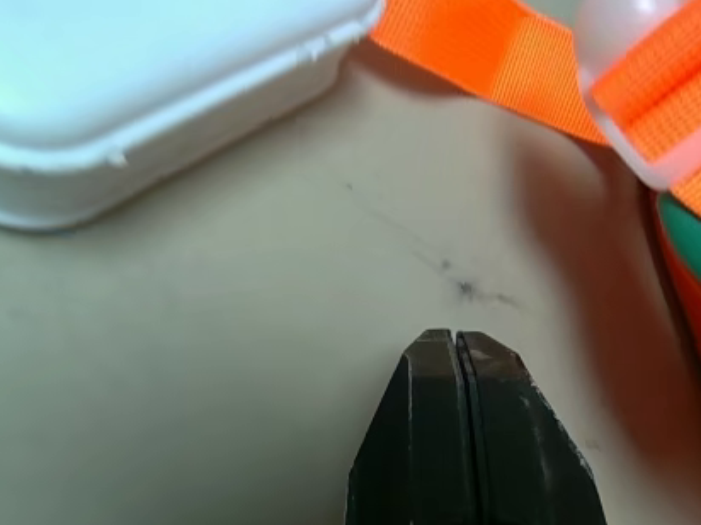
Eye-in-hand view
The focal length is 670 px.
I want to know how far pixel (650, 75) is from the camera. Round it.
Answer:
Approx. 12 centimeters.
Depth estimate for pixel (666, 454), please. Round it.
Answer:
Approx. 16 centimeters.
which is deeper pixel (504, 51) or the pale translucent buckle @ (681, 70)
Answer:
Pixel (504, 51).
